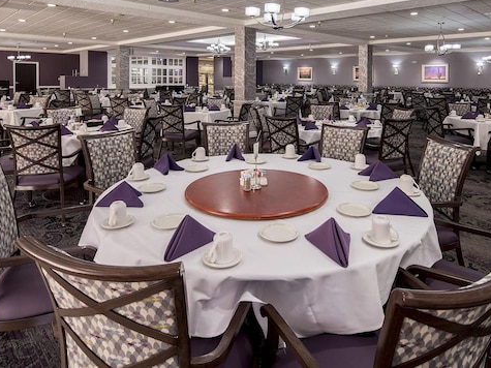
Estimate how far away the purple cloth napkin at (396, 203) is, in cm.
186.5
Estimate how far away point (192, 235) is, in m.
1.490
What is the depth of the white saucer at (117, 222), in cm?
170.4
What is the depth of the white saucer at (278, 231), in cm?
159.1
